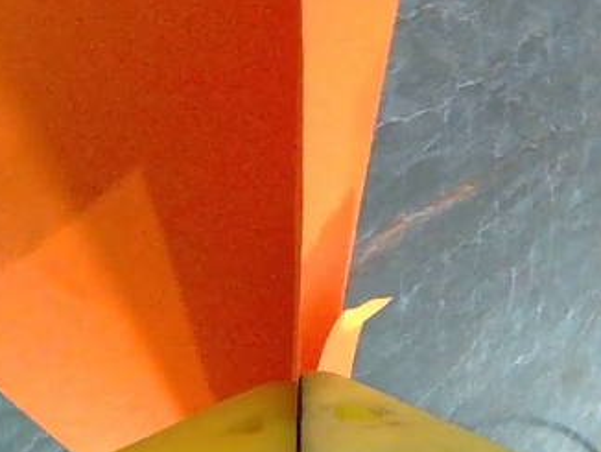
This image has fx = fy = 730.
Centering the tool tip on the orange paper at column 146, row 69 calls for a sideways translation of 1.0 inches to the left.
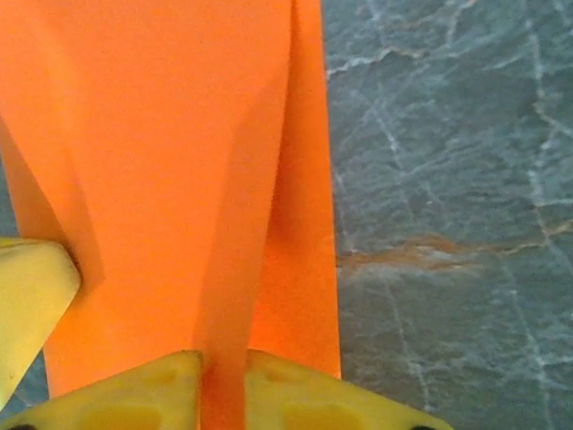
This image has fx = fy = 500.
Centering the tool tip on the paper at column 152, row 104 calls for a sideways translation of 0.6 inches to the left.
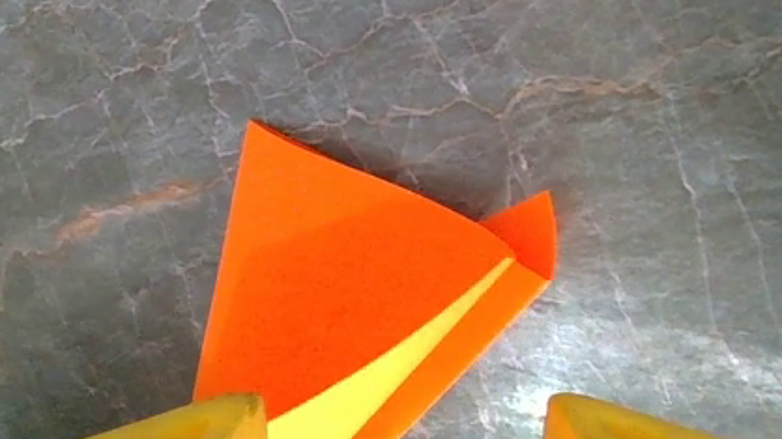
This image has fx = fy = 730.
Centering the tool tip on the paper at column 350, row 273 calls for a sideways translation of 0.5 inches to the left.
